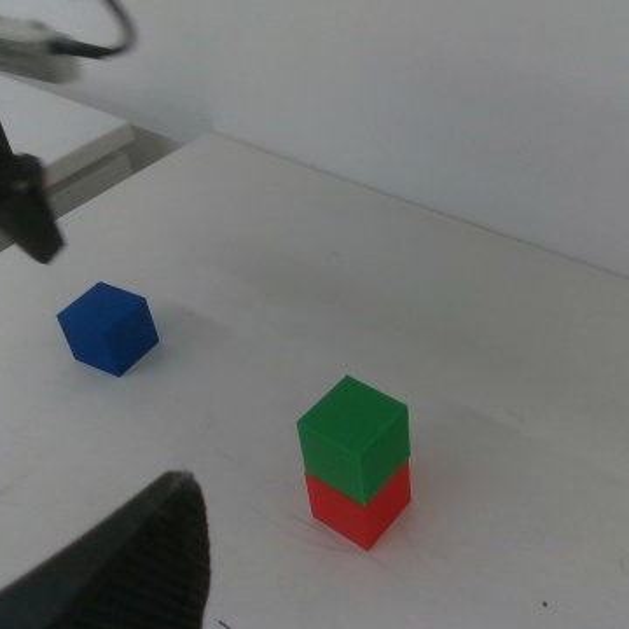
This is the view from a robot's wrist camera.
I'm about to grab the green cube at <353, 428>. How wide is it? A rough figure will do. 7 centimeters
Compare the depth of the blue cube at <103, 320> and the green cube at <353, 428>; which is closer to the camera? the green cube
